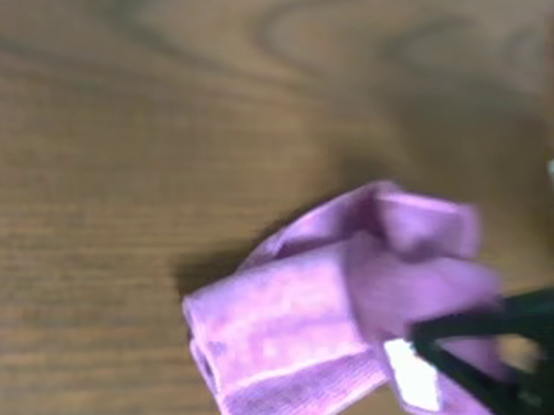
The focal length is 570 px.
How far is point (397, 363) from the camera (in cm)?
28.0
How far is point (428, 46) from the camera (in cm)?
43.3
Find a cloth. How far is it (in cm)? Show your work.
Pixel: (367, 268)
Opposite edges: (209, 384), (476, 216)
Size in pixels = √((476 - 209)² + (384 - 216)²) = 315 px
True size ≈ 16.0 cm
Distance from the camera = focal length · true size / size in pixels = 570 · 16.0 / 315 = 29.0 cm
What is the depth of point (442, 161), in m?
0.426
